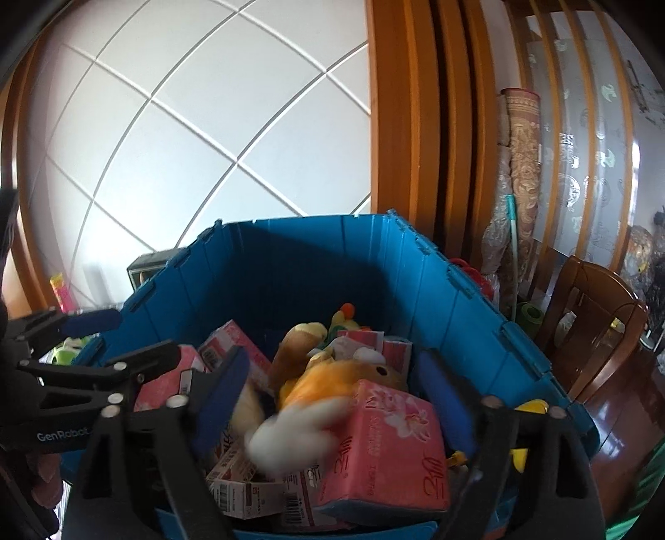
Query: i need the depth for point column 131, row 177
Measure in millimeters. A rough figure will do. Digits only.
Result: 610
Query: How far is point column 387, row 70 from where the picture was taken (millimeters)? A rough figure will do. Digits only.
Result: 559
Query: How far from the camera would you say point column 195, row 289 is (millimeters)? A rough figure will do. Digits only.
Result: 372
